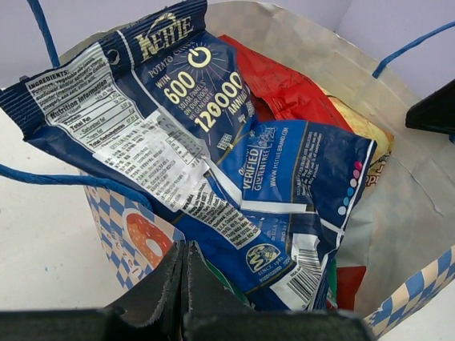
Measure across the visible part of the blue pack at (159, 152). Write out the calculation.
True size ~ 15.6 cm
Edges: (95, 42), (237, 286)
Size in the image = sqrt((237 - 95)**2 + (286 - 42)**2) = 282 px
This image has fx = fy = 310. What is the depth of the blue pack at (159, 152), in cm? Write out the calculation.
Depth = focal length * true size / size in the image = 310 * 15.6 / 282 = 17.1 cm
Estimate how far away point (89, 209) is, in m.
0.432
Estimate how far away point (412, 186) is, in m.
0.245
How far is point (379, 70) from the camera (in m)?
0.245
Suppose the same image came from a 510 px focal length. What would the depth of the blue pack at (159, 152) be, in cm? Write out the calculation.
Depth = focal length * true size / size in the image = 510 * 15.6 / 282 = 28.2 cm
